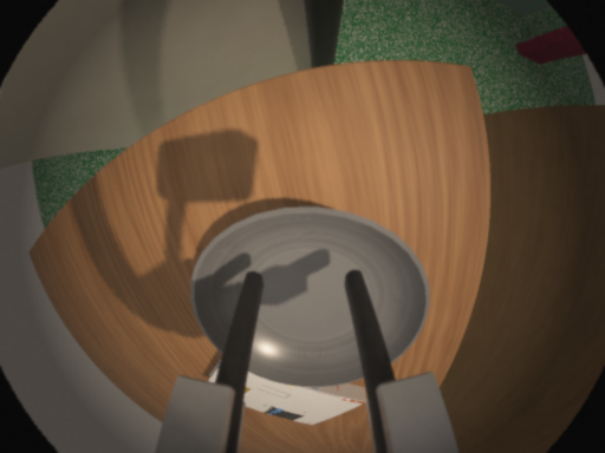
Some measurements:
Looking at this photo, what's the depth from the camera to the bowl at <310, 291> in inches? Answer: 5.8
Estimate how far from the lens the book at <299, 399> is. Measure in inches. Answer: 7.1
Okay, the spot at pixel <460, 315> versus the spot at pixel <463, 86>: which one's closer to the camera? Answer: spot at pixel <463, 86>
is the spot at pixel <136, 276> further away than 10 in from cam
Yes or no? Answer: No.
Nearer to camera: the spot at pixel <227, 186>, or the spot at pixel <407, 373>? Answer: spot at pixel <227, 186>
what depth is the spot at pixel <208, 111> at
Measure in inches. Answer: 4.5
